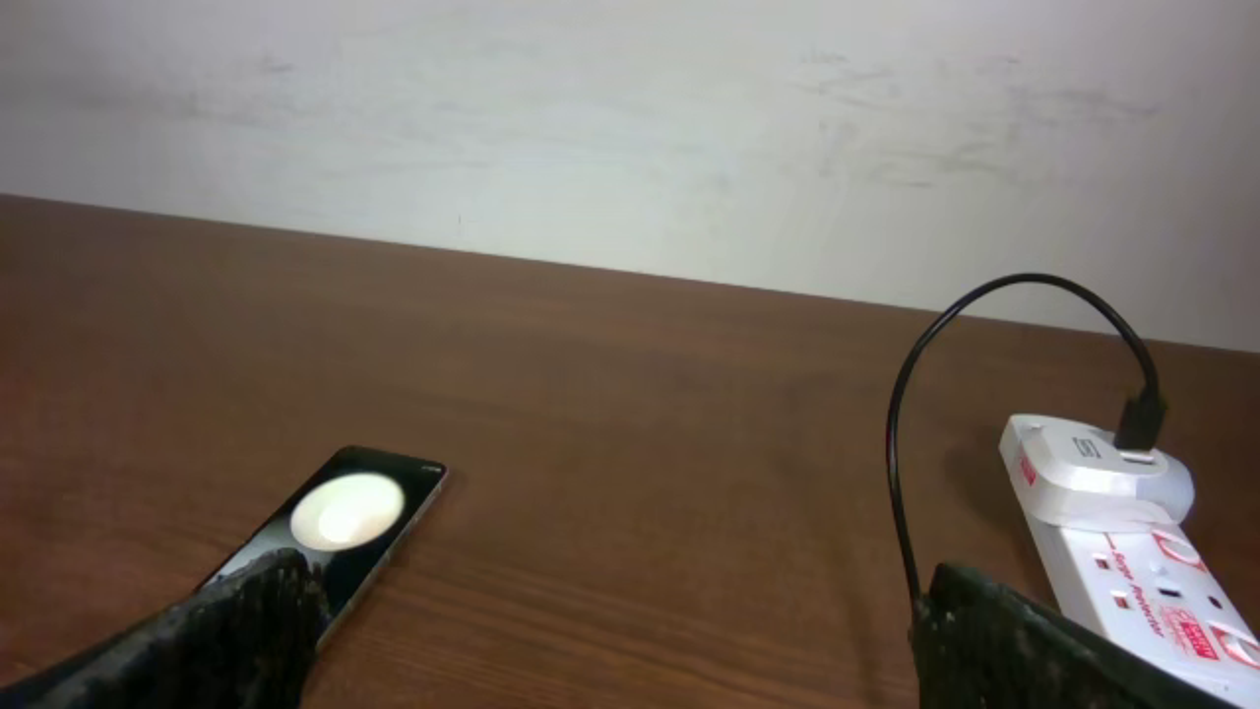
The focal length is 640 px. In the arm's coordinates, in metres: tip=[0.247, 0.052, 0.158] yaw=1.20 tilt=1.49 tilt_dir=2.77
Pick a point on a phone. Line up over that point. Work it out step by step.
Phone: pixel (343, 520)
Going straight down, the gripper lands: below the picture
Error right in the picture: about -0.143 m
Error up in the picture: about 0.177 m
Picture right, in the arm's axes = (cos(yaw), sin(yaw)) = (cos(1.20), sin(1.20)) = (0.362, 0.932)
Picture up, in the arm's axes = (-sin(yaw), cos(yaw)) = (-0.932, 0.362)
Move = error right * picture right + error up * picture up = -0.143 * (0.362, 0.932) + 0.177 * (-0.932, 0.362) = (-0.217, -0.069) m
New position = tip + move = (0.247, 0.052) + (-0.217, -0.069) = (0.030, -0.017) m
Length of the move = sqrt((-0.217)^2 + (-0.069)^2) = 0.228 m
Lined up to begin with (within 0.02 m)? 0.228 >= 0.02, so no
